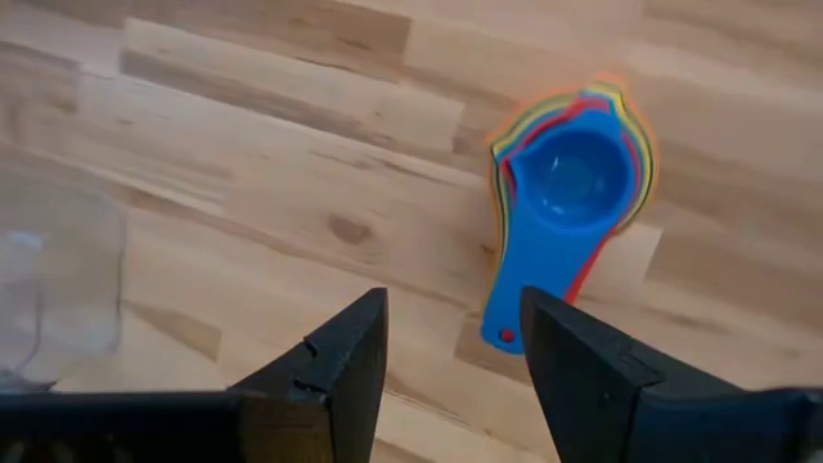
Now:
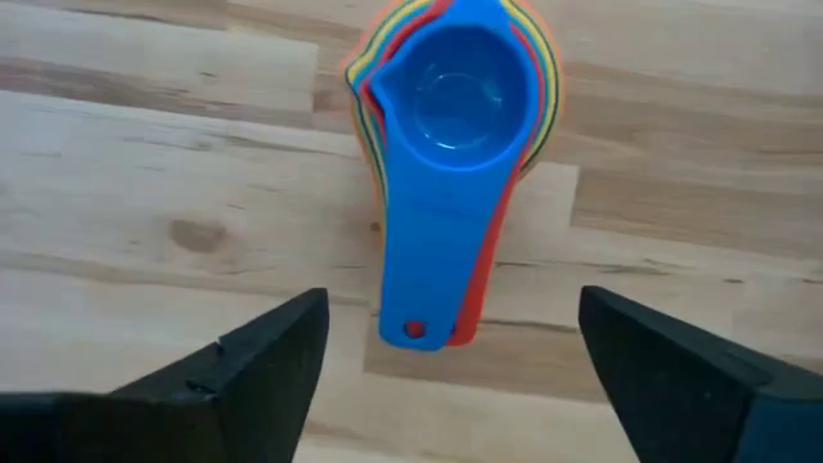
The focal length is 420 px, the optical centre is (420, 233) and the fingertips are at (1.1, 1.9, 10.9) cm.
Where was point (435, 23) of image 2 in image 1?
[565, 126]
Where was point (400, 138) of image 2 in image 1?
[525, 202]
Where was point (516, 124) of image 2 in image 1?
[613, 204]
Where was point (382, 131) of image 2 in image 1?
[512, 194]
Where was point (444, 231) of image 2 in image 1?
[545, 272]
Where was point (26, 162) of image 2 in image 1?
[246, 159]
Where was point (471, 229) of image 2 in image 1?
[565, 271]
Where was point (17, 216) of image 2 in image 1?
[233, 195]
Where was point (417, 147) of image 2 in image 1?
[537, 210]
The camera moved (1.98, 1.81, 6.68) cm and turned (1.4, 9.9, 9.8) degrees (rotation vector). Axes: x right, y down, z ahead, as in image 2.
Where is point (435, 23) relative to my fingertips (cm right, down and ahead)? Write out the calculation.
In image 1: (565, 126)
Lens distortion: small
With the camera's turn undone = (565, 126) rotated by (-1.4, -9.9, -9.8) degrees = (469, 125)
Shift in y = 125 - 23 = 102 px
Pixels from centre = 125 - 233 = -108 px
Depth = (focal length * move down - pixels from centre * move ahead) / shift = (420 * 1.81 - (-108) * 6.68) / 102 = (760.2 - (-721.44)) / 102 = 1481.64 / 102 = 14.5 cm
Right of the camera = (x - centre x) * depth / focal length = (435 - 420) * 14.5 / 420 = 0.5 cm
Down from the camera = (y - centre y) * depth / focal length = (23 - 233) * 14.5 / 420 = -7.2 cm
Offset = (right, down, depth) - fingertips = (0.5, -7.2, 14.5) - (1.1, 1.9, 10.9) = (-0.6, -9.1, 3.6) cm
Would closing now pinch that exact spot? no
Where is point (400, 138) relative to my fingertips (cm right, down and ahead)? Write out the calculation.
In image 1: (525, 202)
Lens distortion: small
With the camera's turn undone = (525, 202) rotated by (-1.4, -9.9, -9.8) degrees = (445, 202)
Shift in y = 202 - 138 = 64 px
Pixels from centre = 202 - 233 = -31 px
Depth = (focal length * move down - pixels from centre * move ahead) / shift = (420 * 1.81 - (-31) * 6.68) / 64 = (760.2 - (-207.08)) / 64 = 967.28 / 64 = 15.1 cm
Right of the camera = (x - centre x) * depth / focal length = (400 - 420) * 15.1 / 420 = -0.7 cm
Down from the camera = (y - centre y) * depth / focal length = (138 - 233) * 15.1 / 420 = -3.4 cm
Offset = (right, down, depth) - fingertips = (-0.7, -3.4, 15.1) - (1.1, 1.9, 10.9) = (-1.8, -5.3, 4.2) cm
Would closing now pinch that exact spot? no
